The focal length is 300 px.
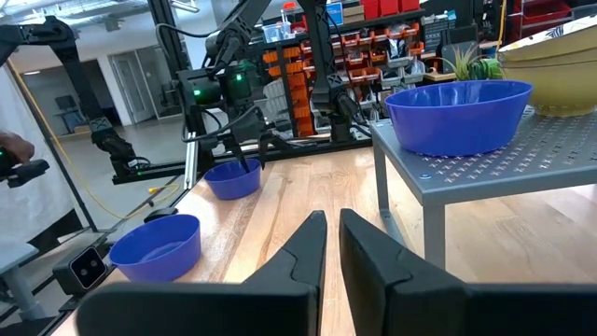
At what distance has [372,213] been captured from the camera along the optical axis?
44.9 centimetres

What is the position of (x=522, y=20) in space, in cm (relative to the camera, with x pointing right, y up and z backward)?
(254.1, 169.6, -338.5)

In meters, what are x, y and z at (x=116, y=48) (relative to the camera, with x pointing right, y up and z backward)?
(-2.452, 1.620, -3.986)

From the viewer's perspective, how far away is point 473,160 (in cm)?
23.9

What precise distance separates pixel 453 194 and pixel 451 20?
3735 millimetres

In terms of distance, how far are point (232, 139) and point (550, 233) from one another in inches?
20.00

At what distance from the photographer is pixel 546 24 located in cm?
328.2

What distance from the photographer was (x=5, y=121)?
1.732 meters

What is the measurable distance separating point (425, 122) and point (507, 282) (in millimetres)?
182

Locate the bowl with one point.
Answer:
(233,177)

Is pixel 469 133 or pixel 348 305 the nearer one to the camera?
pixel 469 133

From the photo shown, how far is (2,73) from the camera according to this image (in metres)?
1.779

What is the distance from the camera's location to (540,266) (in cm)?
29.7

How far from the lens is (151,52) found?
400.6 cm

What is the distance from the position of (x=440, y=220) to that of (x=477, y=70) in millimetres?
493

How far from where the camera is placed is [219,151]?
864mm

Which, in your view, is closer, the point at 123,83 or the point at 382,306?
the point at 382,306

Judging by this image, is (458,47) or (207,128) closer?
(207,128)
